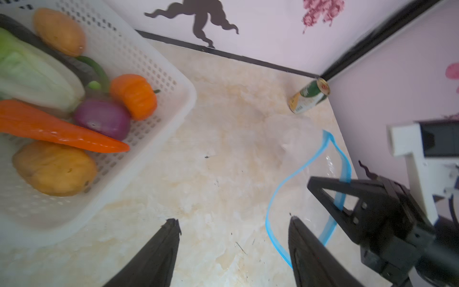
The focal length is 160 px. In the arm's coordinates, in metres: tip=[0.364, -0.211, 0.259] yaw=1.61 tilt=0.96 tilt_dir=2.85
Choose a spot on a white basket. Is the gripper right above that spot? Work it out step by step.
White basket: pixel (42, 228)
Where the gripper would land: (175, 219)
Gap right in the picture ≈ -0.141 m
Gap up in the picture ≈ -0.003 m
Picture right, in the arm's axes = (cos(yaw), sin(yaw)) = (cos(1.61), sin(1.61)) = (-0.039, 0.999)
Picture up, in the arm's axes = (-sin(yaw), cos(yaw)) = (-0.999, -0.039)
Move = gap right · picture right + gap up · picture up = -0.141 · (-0.039, 0.999) + (-0.003) · (-0.999, -0.039) = (0.008, -0.141) m
Target = tip + move = (0.364, -0.211) + (0.008, -0.141) = (0.372, -0.352) m
Length of the move = √(0.008² + (-0.141)²) = 0.141 m
Lined up (within 0.02 m)? 0.141 ≥ 0.02, so no
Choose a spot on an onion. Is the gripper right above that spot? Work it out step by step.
Onion: pixel (102, 116)
Where the gripper would land: (175, 219)
Gap right in the picture ≈ -0.132 m
Gap up in the picture ≈ 0.134 m
Picture right, in the arm's axes = (cos(yaw), sin(yaw)) = (cos(1.61), sin(1.61)) = (-0.039, 0.999)
Picture up, in the arm's axes = (-sin(yaw), cos(yaw)) = (-0.999, -0.039)
Move = gap right · picture right + gap up · picture up = -0.132 · (-0.039, 0.999) + 0.134 · (-0.999, -0.039) = (-0.129, -0.137) m
Target = tip + move = (0.364, -0.211) + (-0.129, -0.137) = (0.235, -0.348) m
Length of the move = √((-0.129)² + (-0.137)²) = 0.188 m
Lined up (within 0.02 m)? 0.188 ≥ 0.02, so no
